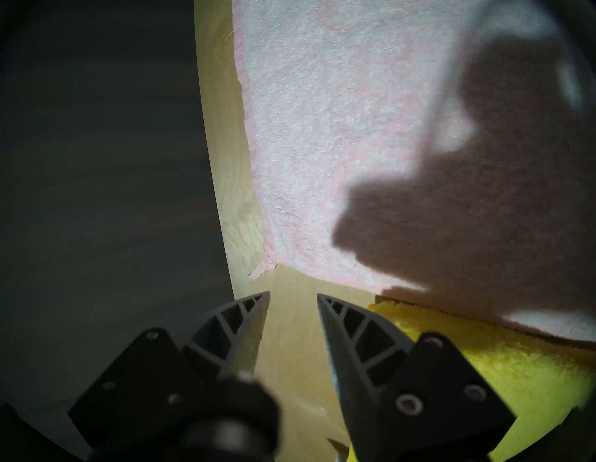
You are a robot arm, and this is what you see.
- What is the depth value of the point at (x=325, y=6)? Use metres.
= 0.117
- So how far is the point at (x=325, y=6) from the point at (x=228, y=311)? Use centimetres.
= 17.6
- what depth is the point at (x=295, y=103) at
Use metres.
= 0.154
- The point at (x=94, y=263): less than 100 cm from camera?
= yes
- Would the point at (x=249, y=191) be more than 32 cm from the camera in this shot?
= no
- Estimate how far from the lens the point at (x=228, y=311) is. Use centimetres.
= 9.8
